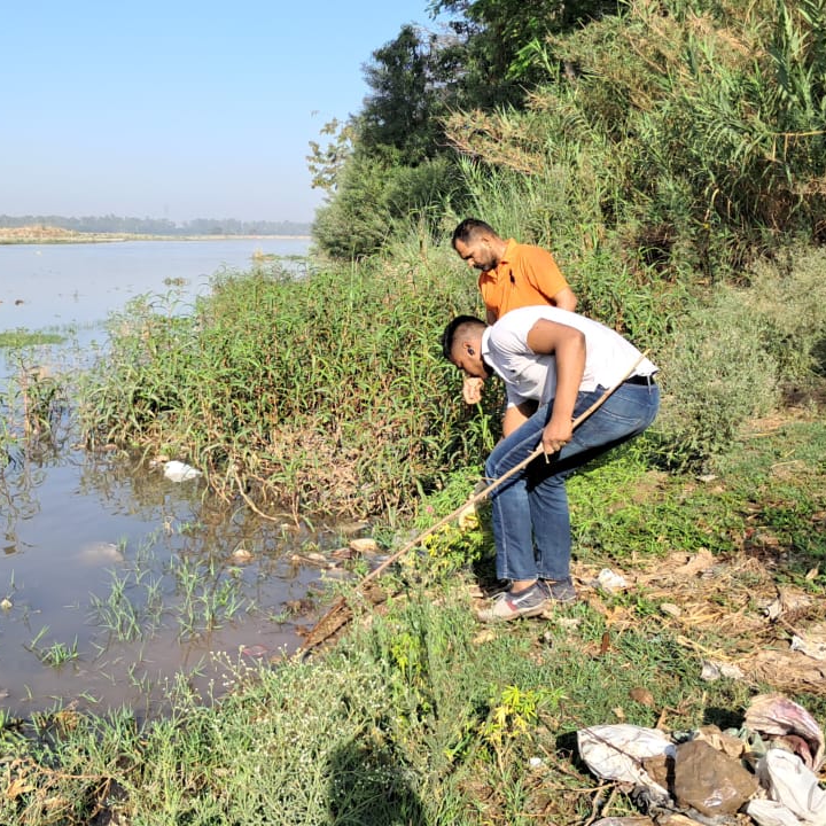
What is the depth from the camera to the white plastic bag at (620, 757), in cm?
270.3
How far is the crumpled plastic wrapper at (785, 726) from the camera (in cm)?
263.3
